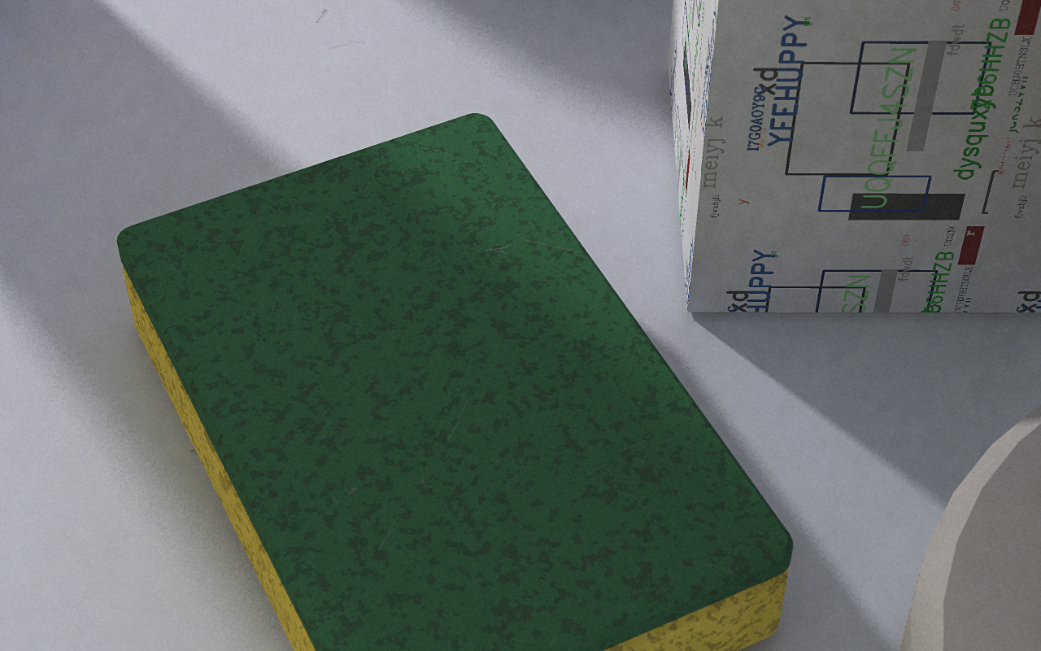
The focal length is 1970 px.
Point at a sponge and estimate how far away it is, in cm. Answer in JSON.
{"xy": [446, 414], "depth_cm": 32.1}
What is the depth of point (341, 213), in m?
0.35
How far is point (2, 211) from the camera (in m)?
0.39
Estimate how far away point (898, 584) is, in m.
0.33
